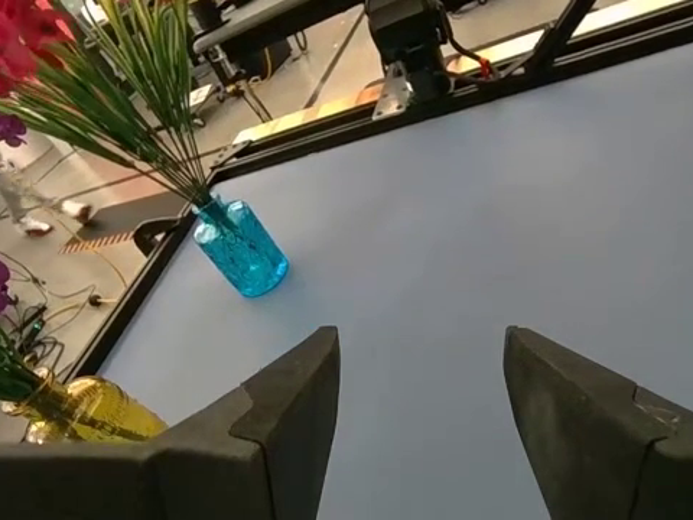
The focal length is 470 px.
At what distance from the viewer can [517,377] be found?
9.4 centimetres

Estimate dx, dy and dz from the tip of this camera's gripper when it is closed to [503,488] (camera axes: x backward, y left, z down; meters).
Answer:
(-0.151, -0.072, 0.111)

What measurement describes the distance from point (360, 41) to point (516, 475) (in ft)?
13.214

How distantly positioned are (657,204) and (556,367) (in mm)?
352

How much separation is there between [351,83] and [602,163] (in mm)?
3010

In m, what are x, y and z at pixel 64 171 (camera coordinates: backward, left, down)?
(-4.784, 2.762, -0.872)

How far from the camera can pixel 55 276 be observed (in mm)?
3019

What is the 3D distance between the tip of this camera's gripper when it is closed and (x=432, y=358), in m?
0.247

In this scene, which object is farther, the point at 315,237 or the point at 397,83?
the point at 397,83

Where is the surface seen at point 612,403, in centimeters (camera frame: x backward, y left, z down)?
(-6.5, -3.9, 2.1)

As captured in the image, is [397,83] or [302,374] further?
[397,83]

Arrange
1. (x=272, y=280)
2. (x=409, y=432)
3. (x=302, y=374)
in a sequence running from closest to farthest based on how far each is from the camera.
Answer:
(x=302, y=374) → (x=409, y=432) → (x=272, y=280)

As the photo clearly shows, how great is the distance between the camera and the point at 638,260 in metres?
0.326

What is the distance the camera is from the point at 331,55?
3826 millimetres

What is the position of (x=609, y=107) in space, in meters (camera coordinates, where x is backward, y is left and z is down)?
(-0.471, -0.277, -0.160)

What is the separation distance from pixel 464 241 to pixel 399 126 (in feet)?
0.912

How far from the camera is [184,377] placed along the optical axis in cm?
45.7

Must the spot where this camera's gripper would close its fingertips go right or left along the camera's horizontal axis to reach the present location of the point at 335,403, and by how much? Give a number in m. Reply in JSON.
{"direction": "left", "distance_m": 0.020}

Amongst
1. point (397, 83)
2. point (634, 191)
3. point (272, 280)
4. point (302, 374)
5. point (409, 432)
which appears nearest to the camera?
point (302, 374)

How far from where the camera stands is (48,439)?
31.5 centimetres

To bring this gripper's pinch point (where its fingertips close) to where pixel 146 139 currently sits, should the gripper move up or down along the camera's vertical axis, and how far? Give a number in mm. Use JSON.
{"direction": "up", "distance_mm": 122}

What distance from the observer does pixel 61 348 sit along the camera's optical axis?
2.364 metres

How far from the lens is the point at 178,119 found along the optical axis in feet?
1.317

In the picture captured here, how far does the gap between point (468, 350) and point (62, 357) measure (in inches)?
96.54

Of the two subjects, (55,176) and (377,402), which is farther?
(55,176)

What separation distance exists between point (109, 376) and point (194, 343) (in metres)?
0.105

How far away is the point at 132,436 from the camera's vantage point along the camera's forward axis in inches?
13.44
